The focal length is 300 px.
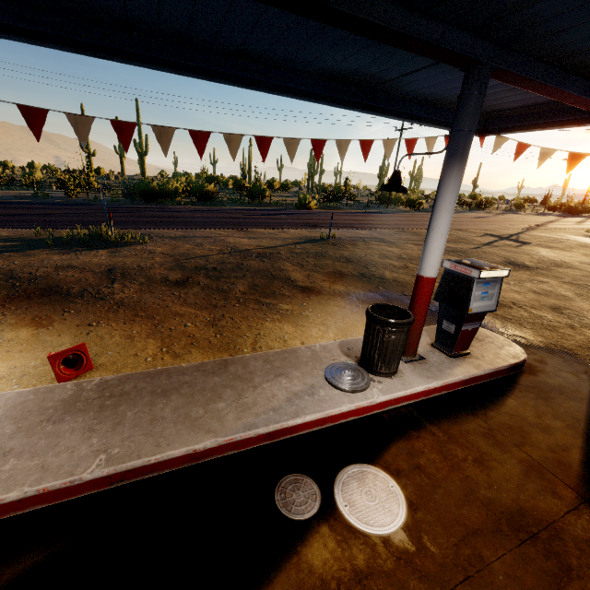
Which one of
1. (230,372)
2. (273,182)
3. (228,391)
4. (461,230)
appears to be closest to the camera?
(228,391)

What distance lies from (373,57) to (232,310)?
4.77 m

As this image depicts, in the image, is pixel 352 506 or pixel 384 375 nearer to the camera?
pixel 352 506

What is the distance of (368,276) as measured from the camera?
8945 mm

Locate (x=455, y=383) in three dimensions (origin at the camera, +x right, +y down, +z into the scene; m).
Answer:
(2.36, 1.29, 4.33)

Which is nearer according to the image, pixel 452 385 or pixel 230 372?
pixel 230 372

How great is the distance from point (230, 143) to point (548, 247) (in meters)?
18.1

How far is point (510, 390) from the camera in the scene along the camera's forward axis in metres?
4.50

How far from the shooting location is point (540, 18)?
9.09 ft

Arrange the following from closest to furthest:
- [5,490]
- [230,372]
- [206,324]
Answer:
[5,490], [230,372], [206,324]

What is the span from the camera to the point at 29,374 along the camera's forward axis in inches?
154

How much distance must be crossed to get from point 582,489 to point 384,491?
209 centimetres

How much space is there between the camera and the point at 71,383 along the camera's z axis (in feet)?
11.7

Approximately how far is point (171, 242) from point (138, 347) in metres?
6.61

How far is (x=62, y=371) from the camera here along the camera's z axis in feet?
12.5

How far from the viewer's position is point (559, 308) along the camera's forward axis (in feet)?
25.7

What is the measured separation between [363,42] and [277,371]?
4270mm

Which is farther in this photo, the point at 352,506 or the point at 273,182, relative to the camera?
the point at 273,182

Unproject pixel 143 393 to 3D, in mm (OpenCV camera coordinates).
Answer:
(-1812, 1173, 3525)

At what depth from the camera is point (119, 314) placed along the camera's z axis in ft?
18.3

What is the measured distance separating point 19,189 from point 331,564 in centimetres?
3251

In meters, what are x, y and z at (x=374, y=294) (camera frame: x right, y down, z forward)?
(2.11, -0.01, 7.79)

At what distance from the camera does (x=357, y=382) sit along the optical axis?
3.96 metres
